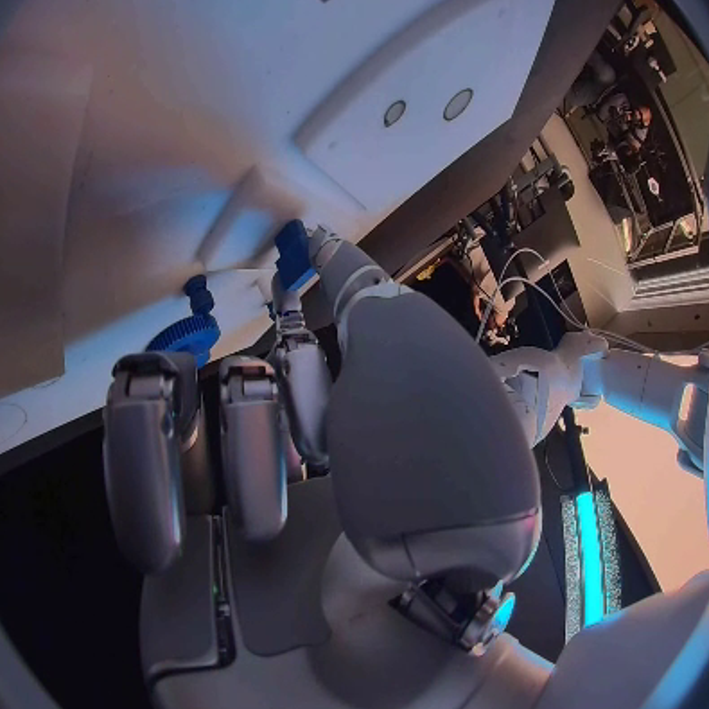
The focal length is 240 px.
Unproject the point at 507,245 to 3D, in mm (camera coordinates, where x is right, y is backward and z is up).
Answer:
(466, -621, 257)

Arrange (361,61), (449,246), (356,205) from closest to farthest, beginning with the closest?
1. (361,61)
2. (356,205)
3. (449,246)

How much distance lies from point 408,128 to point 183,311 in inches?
6.21

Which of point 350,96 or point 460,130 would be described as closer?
point 350,96

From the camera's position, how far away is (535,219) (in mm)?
1026

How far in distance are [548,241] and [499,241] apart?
0.733 m

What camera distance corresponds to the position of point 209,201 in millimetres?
77

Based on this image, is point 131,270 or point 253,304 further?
point 253,304

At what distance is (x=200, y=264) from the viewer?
0.349 feet

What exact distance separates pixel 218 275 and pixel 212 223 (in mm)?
42

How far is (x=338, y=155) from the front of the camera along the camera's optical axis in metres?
0.092

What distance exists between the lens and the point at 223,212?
0.087 meters

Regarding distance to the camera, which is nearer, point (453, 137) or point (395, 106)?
point (395, 106)

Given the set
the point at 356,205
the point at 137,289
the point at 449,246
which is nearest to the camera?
the point at 137,289

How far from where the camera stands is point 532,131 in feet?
0.739

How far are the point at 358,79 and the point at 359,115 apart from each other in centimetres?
1.2

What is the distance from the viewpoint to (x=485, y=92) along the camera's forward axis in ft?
0.327

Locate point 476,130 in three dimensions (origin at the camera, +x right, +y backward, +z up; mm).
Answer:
(97, -142, 137)

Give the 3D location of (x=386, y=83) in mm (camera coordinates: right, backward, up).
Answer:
(13, -68, 81)

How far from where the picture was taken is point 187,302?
4.95 inches

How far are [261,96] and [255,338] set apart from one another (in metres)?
0.282

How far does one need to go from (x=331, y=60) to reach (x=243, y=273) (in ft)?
0.379

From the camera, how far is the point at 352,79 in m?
0.066
